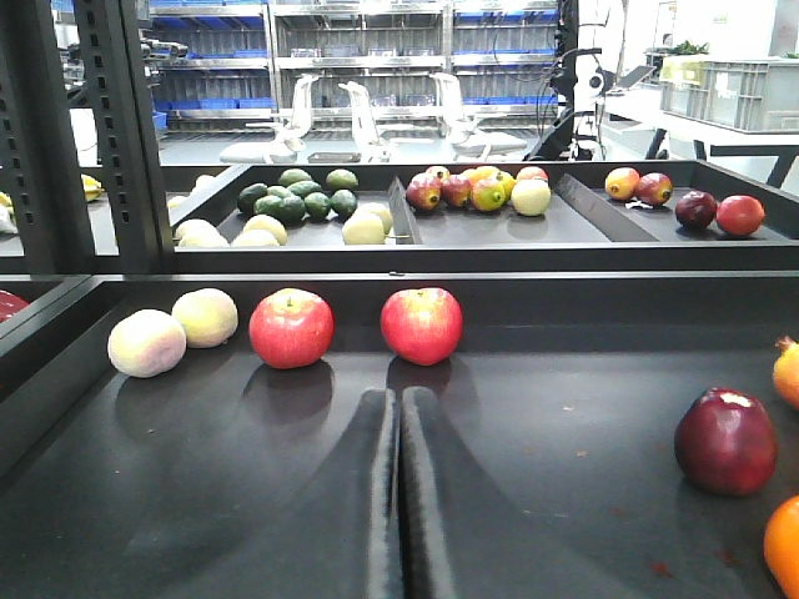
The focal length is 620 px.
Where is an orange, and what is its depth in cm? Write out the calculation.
Location: (787, 367)
Edges: (785, 337), (785, 399)
Size in the image = 399 - 337 = 62 px
True size ≈ 6.3 cm
Depth = focal length * true size / size in the image = 620 * 6.3 / 62 = 63.0 cm
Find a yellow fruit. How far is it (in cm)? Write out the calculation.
Location: (147, 340)
Edges: (146, 310), (146, 377)
Size in the image = 377 - 310 = 67 px
True size ≈ 7.6 cm
Depth = focal length * true size / size in the image = 620 * 7.6 / 67 = 70.3 cm
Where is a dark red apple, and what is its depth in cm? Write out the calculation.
Location: (725, 437)
Edges: (725, 388), (725, 494)
Size in the image = 494 - 388 = 106 px
True size ≈ 8.5 cm
Depth = focal length * true size / size in the image = 620 * 8.5 / 106 = 49.7 cm
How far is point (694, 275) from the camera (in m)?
0.814
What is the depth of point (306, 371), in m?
0.732
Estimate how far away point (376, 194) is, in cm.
159.3
